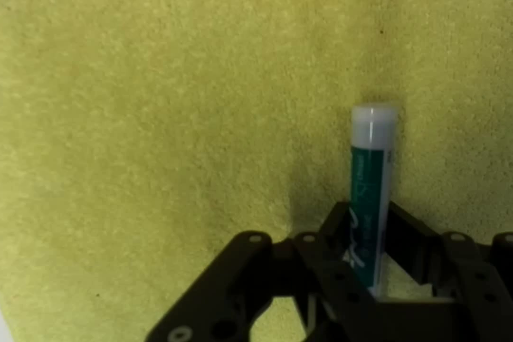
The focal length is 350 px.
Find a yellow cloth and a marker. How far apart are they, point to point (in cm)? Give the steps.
Yellow cloth: at (185, 142), depth ≈ 16.3 cm
Marker: at (366, 181), depth ≈ 15.0 cm
Difference across the image ≈ 8.4 cm
Depth difference = 16.3 - 15.0 = 1.3 cm
Straight-line distance = sqrt(difference across the image^2 + depth difference^2) = sqrt(8.4^2 + 1.3^2) = 8.5 cm
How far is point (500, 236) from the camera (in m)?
0.125
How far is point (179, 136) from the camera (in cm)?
16.2
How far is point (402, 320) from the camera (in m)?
0.077
